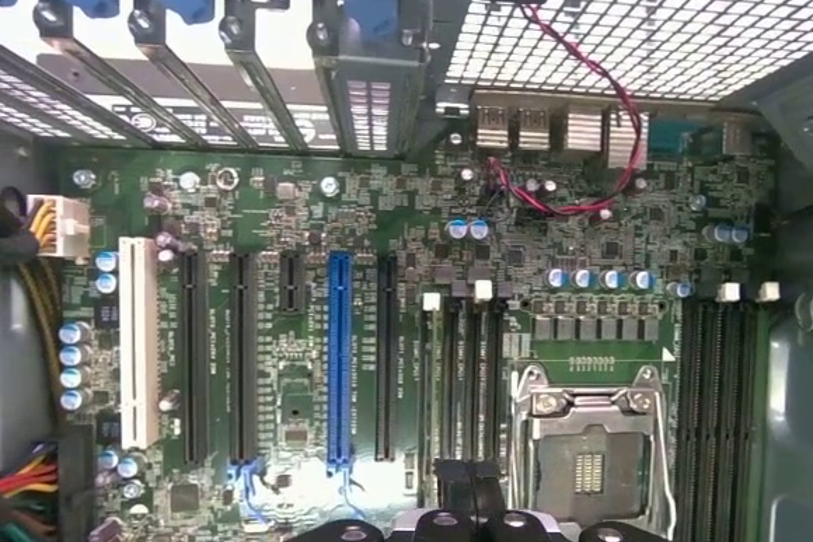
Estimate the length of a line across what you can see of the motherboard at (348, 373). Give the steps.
Actual size ≈ 26.7 cm
Edge pixels: (77, 377), (678, 369)
Size in the image = √((678 - 77)² + (377 - 369)²) = 601 px
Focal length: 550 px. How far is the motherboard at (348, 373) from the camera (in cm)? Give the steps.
Depth = focal length · actual size / size in the image = 550 · 26.7 / 601 = 24.4 cm
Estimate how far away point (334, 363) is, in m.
0.236
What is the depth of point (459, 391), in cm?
25.1
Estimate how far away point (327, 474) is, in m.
0.239
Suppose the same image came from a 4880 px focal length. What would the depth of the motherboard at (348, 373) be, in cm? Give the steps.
Depth = focal length · actual size / size in the image = 4880 · 26.7 / 601 = 216.8 cm
